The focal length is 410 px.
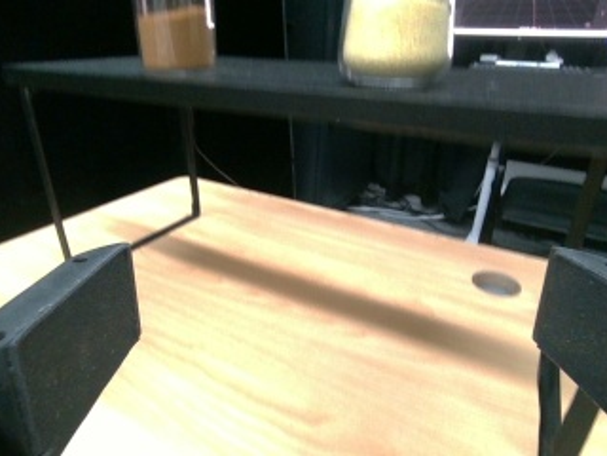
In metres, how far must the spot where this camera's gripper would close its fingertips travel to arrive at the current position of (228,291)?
0.396

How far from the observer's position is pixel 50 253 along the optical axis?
0.538 metres

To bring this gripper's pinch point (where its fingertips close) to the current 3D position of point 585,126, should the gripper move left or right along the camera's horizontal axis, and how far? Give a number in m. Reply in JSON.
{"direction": "right", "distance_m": 0.109}

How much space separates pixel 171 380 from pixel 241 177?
1.553 metres

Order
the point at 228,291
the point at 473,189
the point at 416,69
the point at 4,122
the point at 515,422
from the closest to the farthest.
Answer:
the point at 416,69 → the point at 515,422 → the point at 228,291 → the point at 4,122 → the point at 473,189

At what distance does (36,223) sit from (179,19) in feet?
3.961

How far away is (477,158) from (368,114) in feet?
6.959

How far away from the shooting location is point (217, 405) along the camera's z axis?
33.5 centimetres

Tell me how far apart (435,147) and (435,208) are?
1.172 ft

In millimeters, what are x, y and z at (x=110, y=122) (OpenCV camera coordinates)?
(-634, -347, 1343)

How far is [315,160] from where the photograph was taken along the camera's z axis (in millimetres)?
1976

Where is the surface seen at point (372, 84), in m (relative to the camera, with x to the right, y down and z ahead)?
(0.040, -0.082, 0.237)

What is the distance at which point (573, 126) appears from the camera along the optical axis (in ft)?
0.568

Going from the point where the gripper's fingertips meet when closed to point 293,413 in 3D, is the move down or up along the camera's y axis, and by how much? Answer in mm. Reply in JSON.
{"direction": "down", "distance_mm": 142}

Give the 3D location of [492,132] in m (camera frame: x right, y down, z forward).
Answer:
(0.086, -0.044, 0.189)

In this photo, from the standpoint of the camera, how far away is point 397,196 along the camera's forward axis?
8.191 feet

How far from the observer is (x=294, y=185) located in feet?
6.783

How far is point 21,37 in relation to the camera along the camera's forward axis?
1093 mm

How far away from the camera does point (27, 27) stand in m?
1.099

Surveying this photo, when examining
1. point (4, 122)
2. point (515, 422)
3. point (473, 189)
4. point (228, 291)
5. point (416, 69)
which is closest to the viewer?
point (416, 69)

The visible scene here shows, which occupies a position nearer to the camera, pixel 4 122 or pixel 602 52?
pixel 4 122

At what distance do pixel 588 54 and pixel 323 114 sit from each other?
1.956 metres

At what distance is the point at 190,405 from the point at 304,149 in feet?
5.645

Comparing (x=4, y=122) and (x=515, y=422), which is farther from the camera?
(x=4, y=122)

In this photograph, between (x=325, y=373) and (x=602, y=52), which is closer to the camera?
(x=325, y=373)

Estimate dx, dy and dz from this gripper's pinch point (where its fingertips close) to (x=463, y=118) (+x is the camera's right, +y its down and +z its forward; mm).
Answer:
(67, -57, 80)

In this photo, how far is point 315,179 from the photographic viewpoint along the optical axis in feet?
6.623
